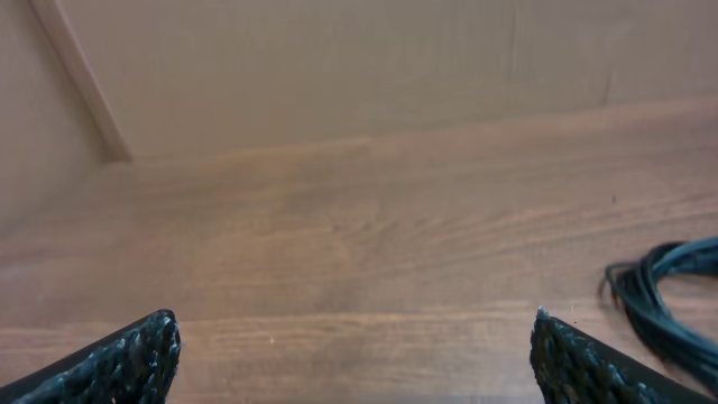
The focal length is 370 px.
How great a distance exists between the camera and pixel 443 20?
514 mm

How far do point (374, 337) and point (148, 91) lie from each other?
56.6cm

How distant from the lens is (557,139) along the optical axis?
0.490 meters

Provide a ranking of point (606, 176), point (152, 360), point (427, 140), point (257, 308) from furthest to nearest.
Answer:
point (427, 140) > point (606, 176) > point (257, 308) > point (152, 360)

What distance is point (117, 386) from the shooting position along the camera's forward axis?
0.239 ft

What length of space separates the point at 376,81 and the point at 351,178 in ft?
0.587

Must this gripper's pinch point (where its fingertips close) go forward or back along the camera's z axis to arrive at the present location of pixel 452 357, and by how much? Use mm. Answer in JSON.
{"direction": "forward", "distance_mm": 157}

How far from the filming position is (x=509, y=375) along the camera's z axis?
236mm

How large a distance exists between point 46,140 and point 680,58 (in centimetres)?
97.4

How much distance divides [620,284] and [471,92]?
1.243ft

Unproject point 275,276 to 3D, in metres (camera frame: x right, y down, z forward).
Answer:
(-0.081, 0.071, 0.350)

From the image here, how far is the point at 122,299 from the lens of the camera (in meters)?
0.355

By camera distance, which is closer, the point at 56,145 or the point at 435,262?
the point at 435,262

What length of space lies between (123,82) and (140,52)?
0.214ft

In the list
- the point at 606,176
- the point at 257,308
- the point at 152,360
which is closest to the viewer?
the point at 152,360

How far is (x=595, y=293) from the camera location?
27.7 centimetres

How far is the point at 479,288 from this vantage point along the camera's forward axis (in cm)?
29.9

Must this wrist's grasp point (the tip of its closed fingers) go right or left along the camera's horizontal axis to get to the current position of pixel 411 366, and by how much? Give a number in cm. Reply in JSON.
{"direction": "right", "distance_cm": 3.6}

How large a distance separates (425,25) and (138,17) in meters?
0.427

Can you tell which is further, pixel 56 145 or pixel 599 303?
pixel 56 145

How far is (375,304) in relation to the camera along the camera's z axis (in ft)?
0.990

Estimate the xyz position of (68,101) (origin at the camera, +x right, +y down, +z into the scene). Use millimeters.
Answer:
(-499, -173, 619)

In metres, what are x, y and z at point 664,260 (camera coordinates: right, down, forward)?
(0.230, 0.044, 0.272)

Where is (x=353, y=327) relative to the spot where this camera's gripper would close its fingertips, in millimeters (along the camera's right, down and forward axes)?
(-4, 64, 191)

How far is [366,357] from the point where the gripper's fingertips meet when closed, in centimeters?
18.4

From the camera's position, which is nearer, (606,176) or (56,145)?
(606,176)

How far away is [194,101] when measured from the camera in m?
0.605
